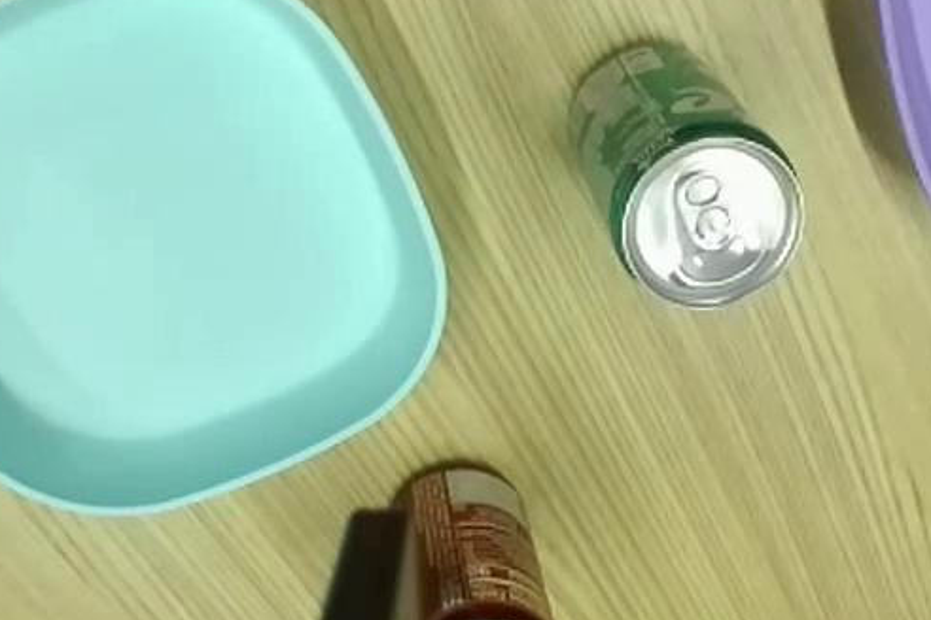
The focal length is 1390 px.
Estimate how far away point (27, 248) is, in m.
0.475
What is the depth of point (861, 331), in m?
0.543
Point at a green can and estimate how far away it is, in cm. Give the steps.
Location: (697, 191)
Opposite edges: (611, 238), (746, 117)
Span in pixels = sqrt((746 - 611)^2 + (238 - 117)^2) = 181 px
Physical span: about 5.1 cm
Distance from the camera = focal length * physical span / span in pixels = 1390 * 5.1 / 181 = 39.2 cm
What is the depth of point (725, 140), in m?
0.388
